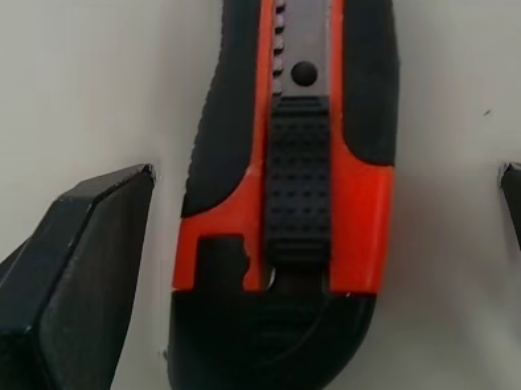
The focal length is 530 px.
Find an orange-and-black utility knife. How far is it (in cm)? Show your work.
Position in the image: (284, 213)
Endpoints: (204, 113), (394, 138)
Span in pixels = √((394 − 204)² + (138 − 113)²) = 192 px
True span ≈ 3.5 cm
Depth = focal length × true span ÷ span in pixels = 530 × 3.5 ÷ 192 = 9.7 cm
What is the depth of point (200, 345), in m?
0.090
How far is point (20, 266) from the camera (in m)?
0.065
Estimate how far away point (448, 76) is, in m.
0.113
